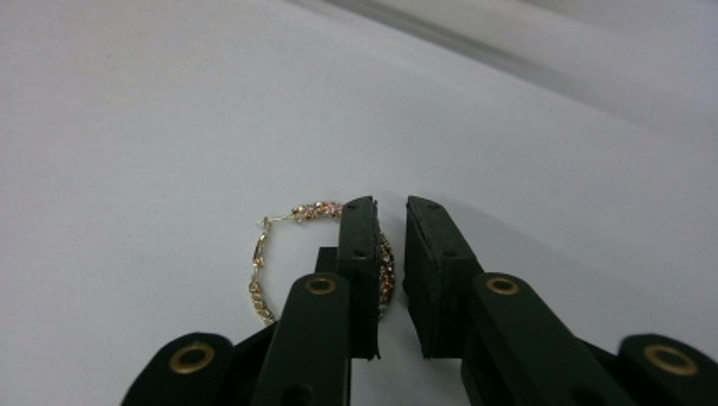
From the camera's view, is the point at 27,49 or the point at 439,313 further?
the point at 27,49

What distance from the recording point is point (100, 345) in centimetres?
11.2

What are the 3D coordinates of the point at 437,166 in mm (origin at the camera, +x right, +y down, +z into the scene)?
(27, -13, 126)

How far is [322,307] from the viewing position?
0.065 meters

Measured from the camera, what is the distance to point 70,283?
0.120m

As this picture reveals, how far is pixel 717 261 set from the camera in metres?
0.108

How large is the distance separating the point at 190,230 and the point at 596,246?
131 millimetres

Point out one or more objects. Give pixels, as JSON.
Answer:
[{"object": "hoop", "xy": [278, 254]}]

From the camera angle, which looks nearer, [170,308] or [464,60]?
[170,308]

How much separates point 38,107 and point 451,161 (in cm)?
16.5

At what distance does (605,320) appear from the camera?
0.104 meters

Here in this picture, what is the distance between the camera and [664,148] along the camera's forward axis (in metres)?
0.122

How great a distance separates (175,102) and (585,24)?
0.539 ft

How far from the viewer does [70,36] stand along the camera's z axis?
0.530 ft

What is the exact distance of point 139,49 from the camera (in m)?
0.156

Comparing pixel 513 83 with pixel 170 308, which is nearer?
pixel 170 308

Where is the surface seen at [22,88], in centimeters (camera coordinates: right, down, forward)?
(-13.9, -4.8, 15.2)

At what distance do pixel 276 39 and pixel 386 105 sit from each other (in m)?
0.057
